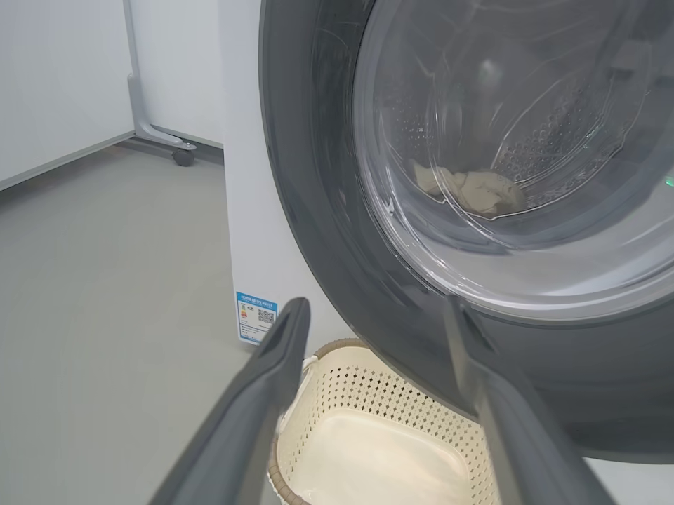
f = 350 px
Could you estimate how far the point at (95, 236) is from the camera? approx. 719 millimetres
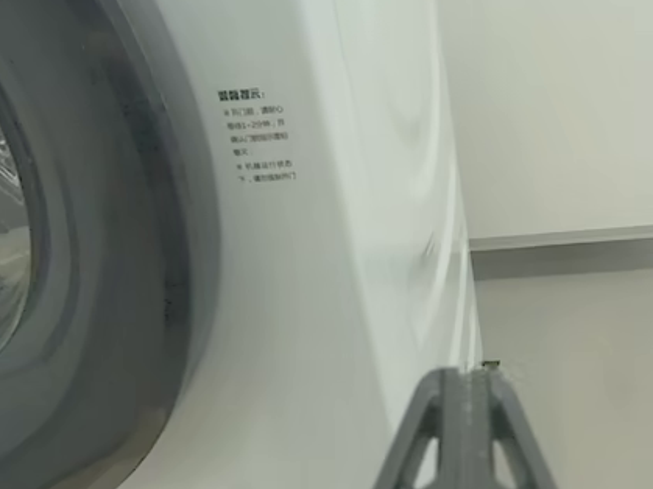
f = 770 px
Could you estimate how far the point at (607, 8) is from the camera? approx. 860 millimetres
